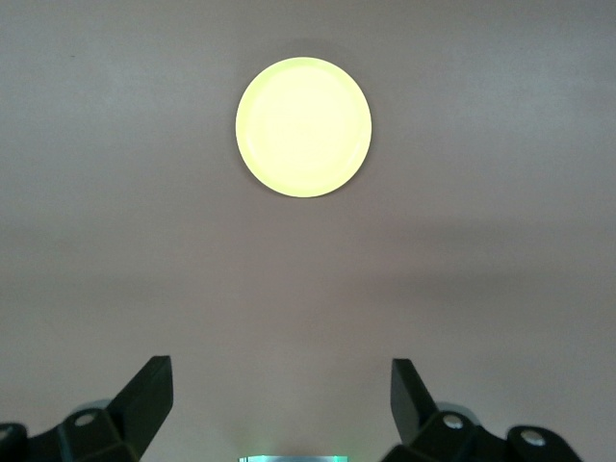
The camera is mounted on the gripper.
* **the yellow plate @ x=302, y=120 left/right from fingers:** 0.4 cm right.
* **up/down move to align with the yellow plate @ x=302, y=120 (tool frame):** 17.2 cm up.
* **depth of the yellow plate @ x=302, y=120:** 51.2 cm.
